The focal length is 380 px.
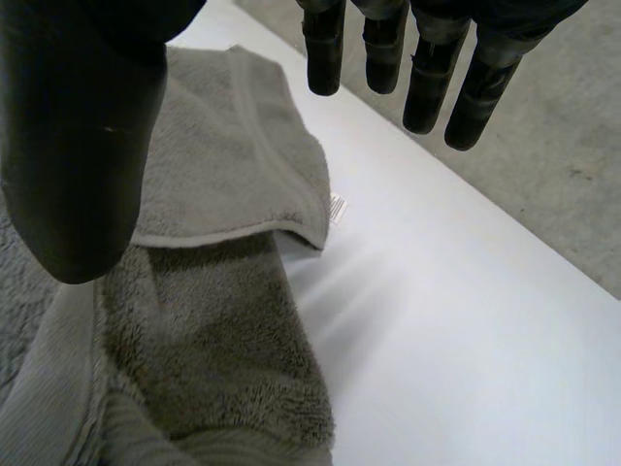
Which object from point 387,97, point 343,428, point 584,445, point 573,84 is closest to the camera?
point 343,428

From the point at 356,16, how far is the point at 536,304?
539mm

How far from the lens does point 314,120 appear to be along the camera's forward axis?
537mm

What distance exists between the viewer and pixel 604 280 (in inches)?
22.47

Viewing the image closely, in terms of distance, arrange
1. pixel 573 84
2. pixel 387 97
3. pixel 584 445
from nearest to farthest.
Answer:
pixel 584 445
pixel 573 84
pixel 387 97

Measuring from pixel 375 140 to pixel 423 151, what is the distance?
107mm

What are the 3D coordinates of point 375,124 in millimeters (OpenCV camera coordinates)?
(114, -174, 635)

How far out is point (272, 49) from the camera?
2.215 ft

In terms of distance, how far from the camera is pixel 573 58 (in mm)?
513

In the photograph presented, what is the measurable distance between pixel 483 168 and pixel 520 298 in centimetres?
27.0

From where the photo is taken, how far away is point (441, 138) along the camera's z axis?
643mm

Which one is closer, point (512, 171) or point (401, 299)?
point (401, 299)

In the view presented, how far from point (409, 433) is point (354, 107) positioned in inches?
21.17

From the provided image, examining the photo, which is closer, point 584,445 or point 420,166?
point 584,445

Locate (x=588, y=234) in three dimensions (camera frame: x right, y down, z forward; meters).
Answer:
(0.420, 0.007, 0.565)

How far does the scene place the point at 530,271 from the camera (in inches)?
19.32

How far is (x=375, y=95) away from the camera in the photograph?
26.93 inches

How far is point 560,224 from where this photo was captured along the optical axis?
1.912 feet

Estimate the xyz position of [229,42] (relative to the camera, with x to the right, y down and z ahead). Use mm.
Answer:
(-122, -295, 598)

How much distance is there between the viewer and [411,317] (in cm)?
31.3

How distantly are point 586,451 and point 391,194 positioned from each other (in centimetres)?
30.7

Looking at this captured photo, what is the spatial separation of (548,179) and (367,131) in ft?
0.927
